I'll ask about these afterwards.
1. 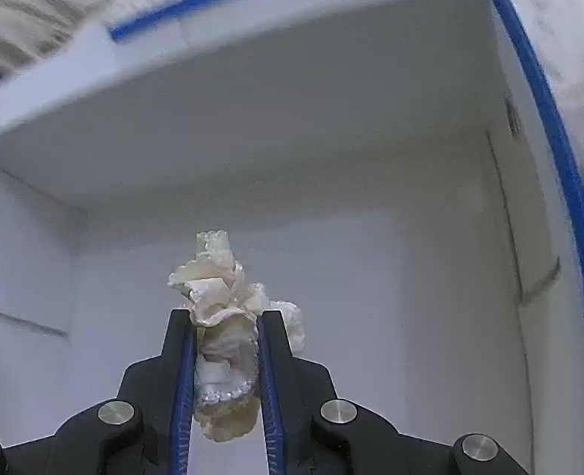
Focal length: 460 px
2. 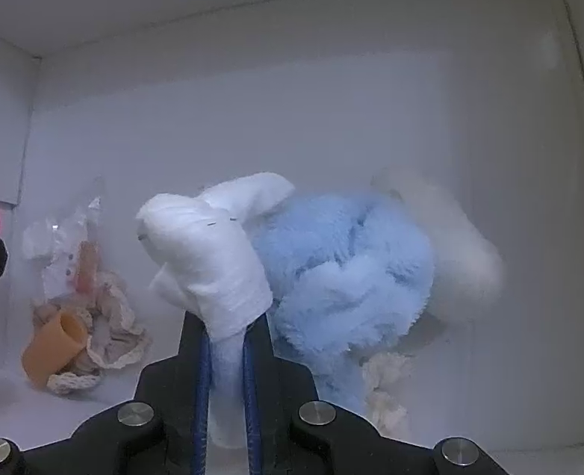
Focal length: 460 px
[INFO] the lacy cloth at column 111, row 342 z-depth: 21.0 cm
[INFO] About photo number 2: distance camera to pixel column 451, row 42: 18.7 cm
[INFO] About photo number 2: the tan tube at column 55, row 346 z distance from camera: 20.5 cm
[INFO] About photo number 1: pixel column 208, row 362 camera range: 11.0 cm
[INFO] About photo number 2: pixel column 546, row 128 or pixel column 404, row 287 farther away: pixel column 546, row 128
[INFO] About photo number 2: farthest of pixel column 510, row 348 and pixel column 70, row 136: pixel column 70, row 136
